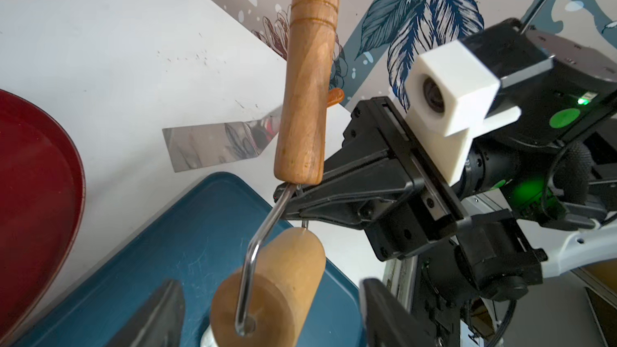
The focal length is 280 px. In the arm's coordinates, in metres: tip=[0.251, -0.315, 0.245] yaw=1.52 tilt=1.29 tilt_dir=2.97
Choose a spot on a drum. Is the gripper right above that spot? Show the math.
Drum: at (269, 305)
Spot straight below the gripper: (249, 310)
Error right in the picture: about 0.007 m
Error up in the picture: about 0.001 m
Picture right, in the arm's axes = (cos(yaw), sin(yaw)) = (cos(1.52), sin(1.52)) = (0.051, 0.999)
Picture up, in the arm's axes = (-sin(yaw), cos(yaw)) = (-0.999, 0.051)
Move = error right * picture right + error up * picture up = 0.007 * (0.051, 0.999) + 0.001 * (-0.999, 0.051) = (-0.001, 0.007) m
New position = tip + move = (0.251, -0.315) + (-0.001, 0.007) = (0.250, -0.308) m
Distance to move = sqrt((-0.001)^2 + 0.007^2) = 0.007 m
Lined up (within 0.02 m)? 0.007 < 0.02, so yes
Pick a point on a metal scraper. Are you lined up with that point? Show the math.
Metal scraper: at (219, 147)
Spot straight below the gripper: (249, 310)
Error right in the picture: about 0.003 m
Error up in the picture: about 0.257 m
Picture right, in the arm's axes = (cos(yaw), sin(yaw)) = (cos(1.52), sin(1.52)) = (0.051, 0.999)
Picture up, in the arm's axes = (-sin(yaw), cos(yaw)) = (-0.999, 0.051)
Move = error right * picture right + error up * picture up = 0.003 * (0.051, 0.999) + 0.257 * (-0.999, 0.051) = (-0.257, 0.016) m
New position = tip + move = (0.251, -0.315) + (-0.257, 0.016) = (-0.006, -0.299) m
Distance to move = sqrt((-0.257)^2 + 0.016^2) = 0.257 m
Lined up (within 0.02 m)? 0.257 >= 0.02, so no
